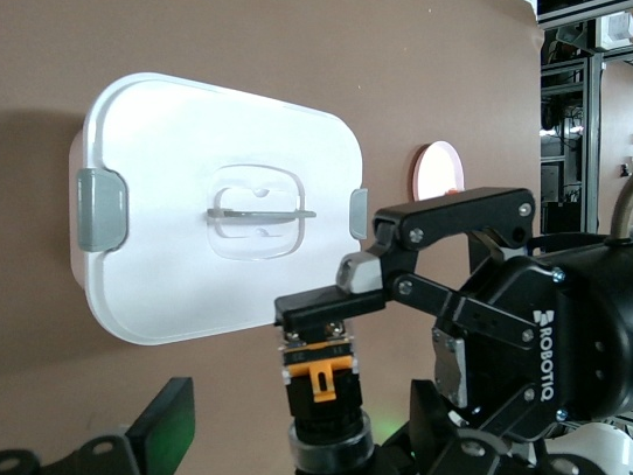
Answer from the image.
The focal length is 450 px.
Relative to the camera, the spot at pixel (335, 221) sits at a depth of 55.7 centimeters.
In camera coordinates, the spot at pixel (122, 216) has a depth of 37.0 centimeters.
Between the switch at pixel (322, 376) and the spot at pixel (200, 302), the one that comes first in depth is the switch at pixel (322, 376).
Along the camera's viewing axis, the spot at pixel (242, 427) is 65.3 centimeters out.
